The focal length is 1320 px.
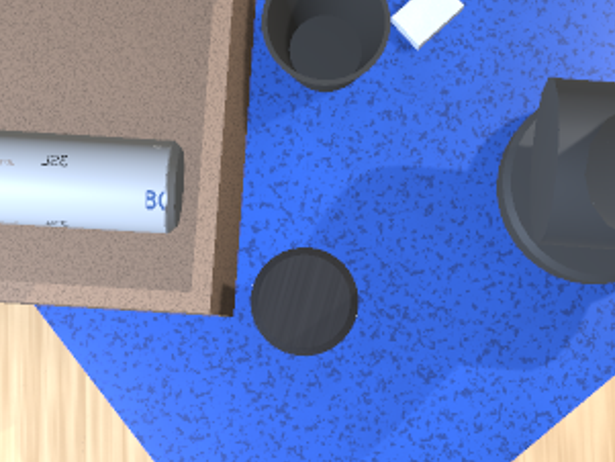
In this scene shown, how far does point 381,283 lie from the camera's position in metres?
0.782

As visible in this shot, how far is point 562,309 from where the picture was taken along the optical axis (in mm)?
780

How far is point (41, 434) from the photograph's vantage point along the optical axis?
2.552 ft

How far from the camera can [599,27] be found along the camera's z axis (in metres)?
0.792
